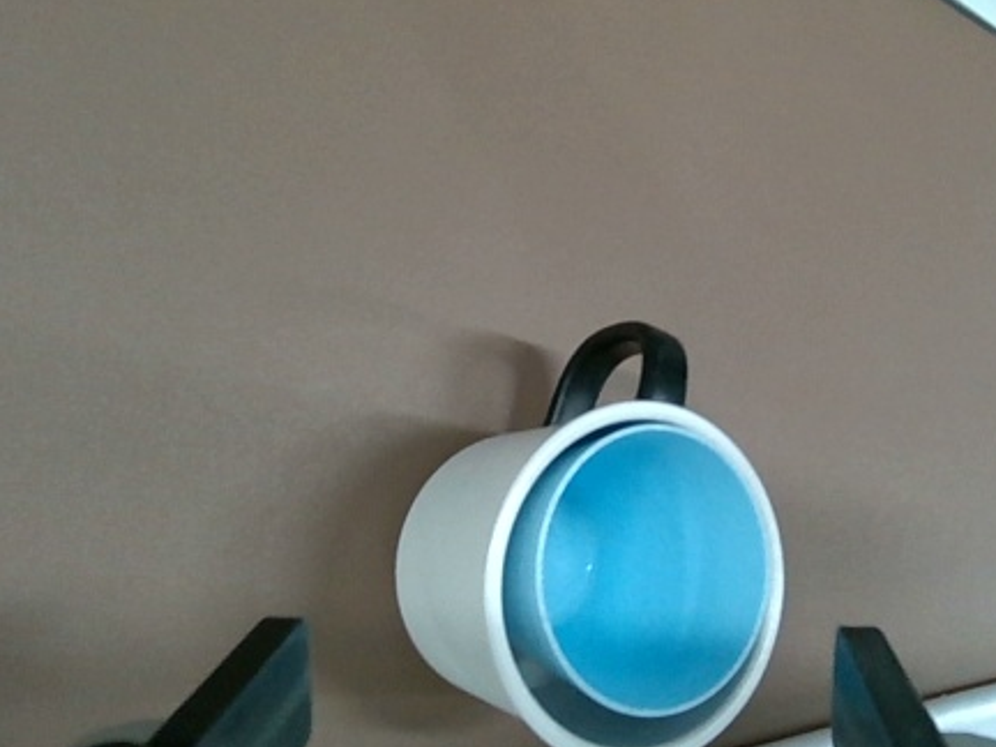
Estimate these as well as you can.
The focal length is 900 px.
(1) What's the along-axis gap between the gripper tips and the blue cup at (639,566)?
Solution: around 0.13 m
(2) In the photo, does the blue cup at (639,566) appear to the left of the hand?
Solution: nope
(3) Project the fingertip-to-mug vector onto the approach axis: how long is it?
Solution: around 0.14 m
(4) Would the tool's pointing direction hit within 0.01 m of the mug?
Solution: nope
